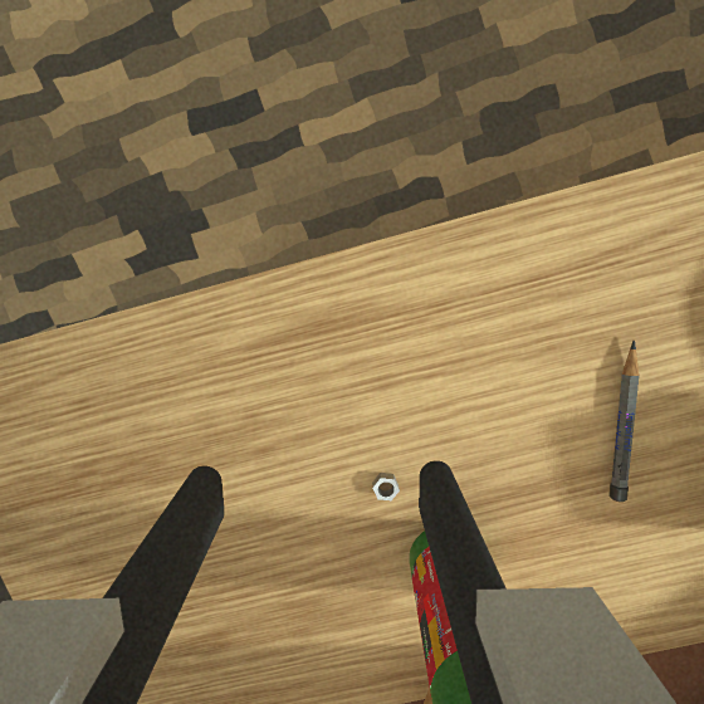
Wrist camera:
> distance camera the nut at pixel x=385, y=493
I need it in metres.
0.256 m
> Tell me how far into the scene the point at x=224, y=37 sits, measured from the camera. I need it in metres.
0.934 m
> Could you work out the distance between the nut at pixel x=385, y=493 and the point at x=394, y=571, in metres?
0.052 m
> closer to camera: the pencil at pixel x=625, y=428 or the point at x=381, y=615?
The pencil at pixel x=625, y=428
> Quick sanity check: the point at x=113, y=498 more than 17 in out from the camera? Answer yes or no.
No
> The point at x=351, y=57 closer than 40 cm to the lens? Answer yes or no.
No
